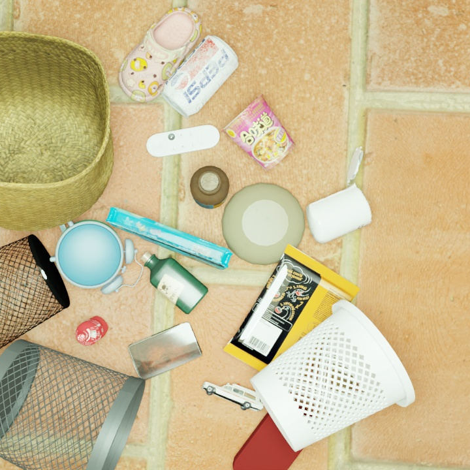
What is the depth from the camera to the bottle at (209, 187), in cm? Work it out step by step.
Opposite edges: (210, 165), (210, 208)
Actual span parallel to the image plane: about 7.4 cm
Span in pixels = 208 - 165 = 43 px
Focal length: about 600 px
Depth = focal length * actual span / span in pixels = 600 * 7.4 / 43 = 103.3 cm
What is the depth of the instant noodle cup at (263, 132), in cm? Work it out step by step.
Opposite edges: (241, 112), (283, 158)
Actual span parallel to the image plane: about 11.1 cm
Span in pixels = sqrt((283 - 241)^2 + (158 - 112)^2) = 62 px
Depth = focal length * actual span / span in pixels = 600 * 11.1 / 62 = 107.4 cm
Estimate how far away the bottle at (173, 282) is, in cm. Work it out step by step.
Opposite edges: (142, 255), (198, 303)
Actual span parallel to the image plane: about 13.3 cm
Span in pixels = sqrt((198 - 142)^2 + (303 - 255)^2) = 74 px
Depth = focal length * actual span / span in pixels = 600 * 13.3 / 74 = 107.8 cm
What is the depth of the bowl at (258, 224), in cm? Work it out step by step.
Opposite edges: (221, 224), (305, 224)
Actual span parallel to the image plane: about 15.0 cm
Span in pixels = 305 - 221 = 84 px
Depth = focal length * actual span / span in pixels = 600 * 15.0 / 84 = 107.1 cm
